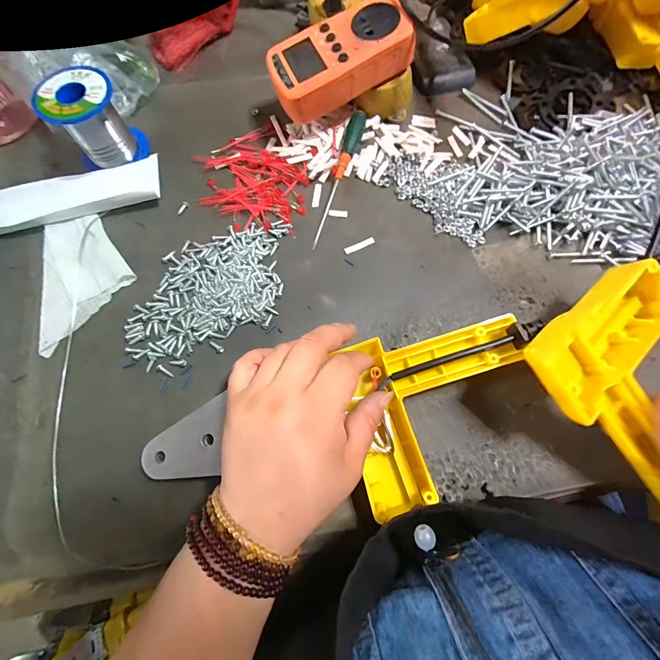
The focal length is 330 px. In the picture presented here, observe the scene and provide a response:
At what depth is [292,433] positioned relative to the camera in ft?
0.562

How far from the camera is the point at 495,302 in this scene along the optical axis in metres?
0.276

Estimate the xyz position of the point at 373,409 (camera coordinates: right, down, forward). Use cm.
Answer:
(2.9, 5.3, 22.1)

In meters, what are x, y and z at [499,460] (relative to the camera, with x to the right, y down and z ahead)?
(0.124, 0.096, 0.243)

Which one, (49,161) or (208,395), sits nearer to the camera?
(208,395)

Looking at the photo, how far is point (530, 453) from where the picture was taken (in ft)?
0.801

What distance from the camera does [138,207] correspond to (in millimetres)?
316

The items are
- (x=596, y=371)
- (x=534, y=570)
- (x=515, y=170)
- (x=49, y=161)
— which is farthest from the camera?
(x=49, y=161)

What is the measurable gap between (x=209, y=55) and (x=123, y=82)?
0.105m

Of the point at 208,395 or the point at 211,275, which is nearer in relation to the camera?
the point at 208,395

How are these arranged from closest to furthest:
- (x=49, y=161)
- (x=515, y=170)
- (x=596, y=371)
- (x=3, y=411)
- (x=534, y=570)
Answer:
(x=534, y=570)
(x=596, y=371)
(x=3, y=411)
(x=515, y=170)
(x=49, y=161)

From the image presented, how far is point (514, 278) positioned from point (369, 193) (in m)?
0.154

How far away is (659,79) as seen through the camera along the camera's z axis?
36.2 cm

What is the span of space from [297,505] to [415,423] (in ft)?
0.380

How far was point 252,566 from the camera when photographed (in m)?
0.169

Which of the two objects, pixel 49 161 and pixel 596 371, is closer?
pixel 596 371

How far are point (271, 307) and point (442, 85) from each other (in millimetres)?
314

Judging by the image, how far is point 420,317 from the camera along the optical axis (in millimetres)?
278

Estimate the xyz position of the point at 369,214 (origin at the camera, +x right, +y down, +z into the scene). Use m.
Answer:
(0.037, -0.110, 0.315)

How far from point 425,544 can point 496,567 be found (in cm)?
3.5

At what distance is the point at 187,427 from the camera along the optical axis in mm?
236

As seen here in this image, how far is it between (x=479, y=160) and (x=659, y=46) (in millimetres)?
233

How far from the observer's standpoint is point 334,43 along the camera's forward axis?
292 mm
